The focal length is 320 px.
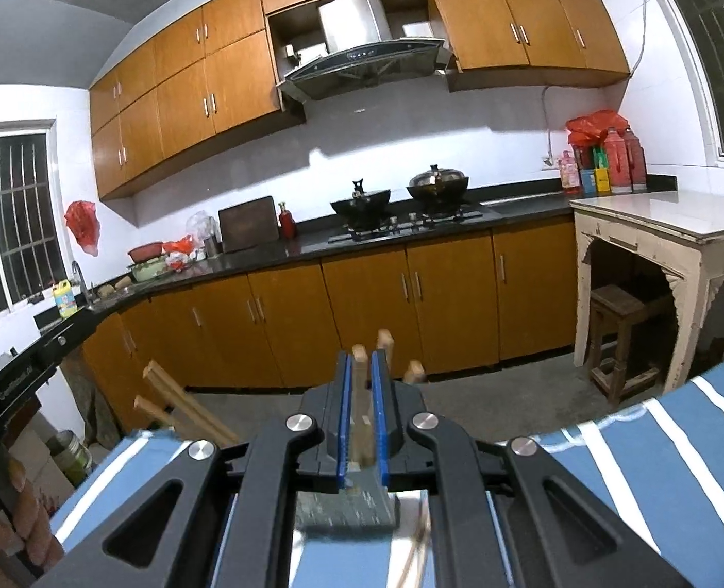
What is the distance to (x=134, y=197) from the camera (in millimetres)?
2047

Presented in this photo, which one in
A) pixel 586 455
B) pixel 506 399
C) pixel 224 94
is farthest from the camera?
pixel 224 94

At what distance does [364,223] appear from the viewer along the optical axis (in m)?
1.53

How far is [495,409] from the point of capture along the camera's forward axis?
48.17 inches

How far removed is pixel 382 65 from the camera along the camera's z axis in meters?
1.29

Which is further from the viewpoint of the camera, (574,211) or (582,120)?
(582,120)

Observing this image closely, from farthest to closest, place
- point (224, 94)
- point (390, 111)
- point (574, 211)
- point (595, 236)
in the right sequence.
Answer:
point (390, 111) → point (224, 94) → point (574, 211) → point (595, 236)

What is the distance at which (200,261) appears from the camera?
1923mm

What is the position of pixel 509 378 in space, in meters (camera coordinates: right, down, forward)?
(0.716, 0.416, 1.391)

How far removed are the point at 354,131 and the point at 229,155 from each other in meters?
0.86

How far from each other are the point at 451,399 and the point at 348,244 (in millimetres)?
850

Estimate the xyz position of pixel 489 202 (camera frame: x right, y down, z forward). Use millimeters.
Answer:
(745, -530, 1700)

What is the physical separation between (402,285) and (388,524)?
3.746ft

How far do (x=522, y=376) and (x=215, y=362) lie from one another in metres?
1.67

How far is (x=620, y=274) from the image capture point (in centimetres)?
114.1

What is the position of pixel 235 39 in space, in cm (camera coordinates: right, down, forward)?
(-71.0, -140.2, 123.9)

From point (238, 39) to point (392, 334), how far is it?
1.81m

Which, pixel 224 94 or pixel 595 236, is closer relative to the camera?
pixel 595 236

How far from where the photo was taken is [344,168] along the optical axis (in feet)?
5.84

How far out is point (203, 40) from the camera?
4.095ft

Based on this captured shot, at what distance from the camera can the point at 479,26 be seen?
3.525 feet

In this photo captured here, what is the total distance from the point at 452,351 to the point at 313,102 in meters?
1.63

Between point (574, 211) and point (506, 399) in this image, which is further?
point (506, 399)
